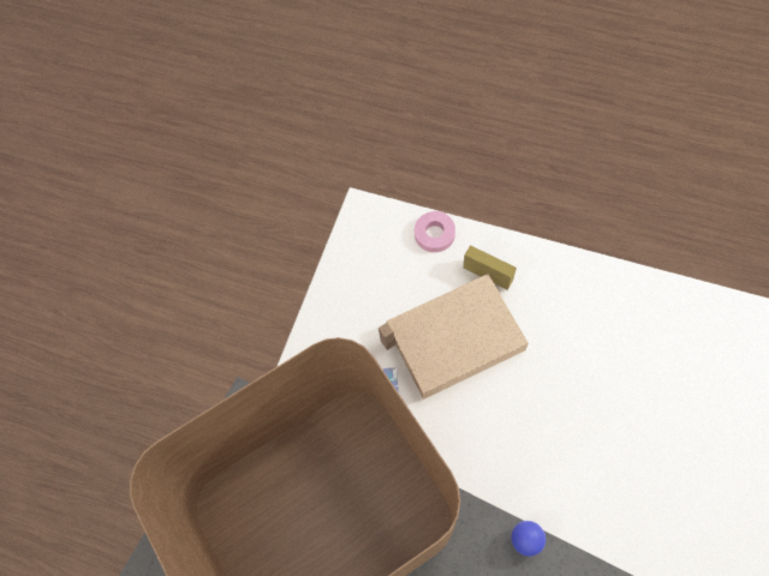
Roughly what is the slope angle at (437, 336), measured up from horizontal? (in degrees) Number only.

0

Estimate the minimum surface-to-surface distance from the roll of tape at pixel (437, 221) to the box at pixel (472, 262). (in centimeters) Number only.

3.8

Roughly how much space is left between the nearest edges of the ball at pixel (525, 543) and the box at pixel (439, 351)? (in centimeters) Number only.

22.5

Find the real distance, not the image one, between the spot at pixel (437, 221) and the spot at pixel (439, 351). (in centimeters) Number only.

23.9

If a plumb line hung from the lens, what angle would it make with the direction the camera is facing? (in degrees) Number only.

23

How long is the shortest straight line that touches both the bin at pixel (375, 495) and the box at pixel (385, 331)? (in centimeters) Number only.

7.5

